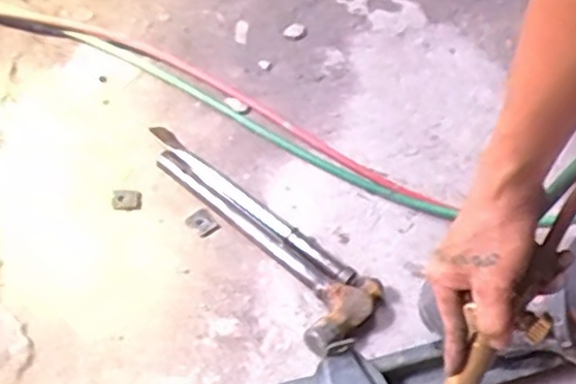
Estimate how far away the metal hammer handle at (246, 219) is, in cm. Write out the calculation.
Edge pixels: (159, 154), (324, 285)
True size ≈ 26.8 cm
Apparent size = √((324 - 159)² + (285 - 154)²) = 211 px
Focal length ≈ 710 px
Depth = focal length × true size / apparent size = 710 × 26.8 / 211 = 90.2 cm
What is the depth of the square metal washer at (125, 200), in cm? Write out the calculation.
Edge pixels: (111, 200), (142, 200)
True size ≈ 4.0 cm
Apparent size = 142 - 111 = 31 px
Depth = focal length × true size / apparent size = 710 × 4.0 / 31 = 91.6 cm
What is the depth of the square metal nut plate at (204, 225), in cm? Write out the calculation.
Edge pixels: (194, 212), (211, 235)
True size ≈ 3.7 cm
Apparent size = √((211 - 194)² + (235 - 212)²) = 29 px
Depth = focal length × true size / apparent size = 710 × 3.7 / 29 = 90.6 cm
